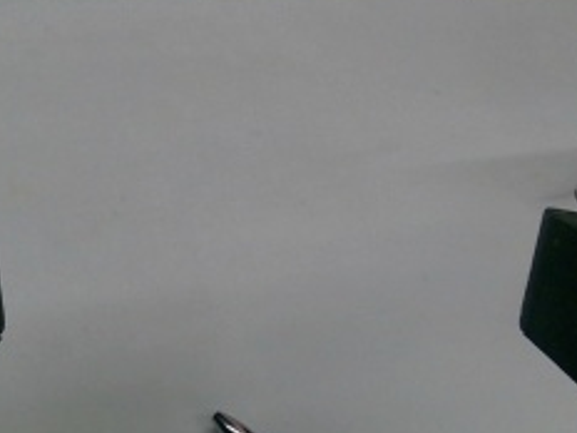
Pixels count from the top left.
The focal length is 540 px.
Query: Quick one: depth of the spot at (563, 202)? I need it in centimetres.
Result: It's 29.5 cm away.
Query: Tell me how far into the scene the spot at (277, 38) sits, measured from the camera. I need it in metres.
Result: 0.334 m.
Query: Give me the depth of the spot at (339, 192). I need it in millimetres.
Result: About 262 mm.
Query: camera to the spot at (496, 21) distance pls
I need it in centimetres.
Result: It's 40.7 cm away.
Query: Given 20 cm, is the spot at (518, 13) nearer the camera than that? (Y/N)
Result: N.
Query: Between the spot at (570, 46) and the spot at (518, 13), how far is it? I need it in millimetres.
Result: 45 mm or so.
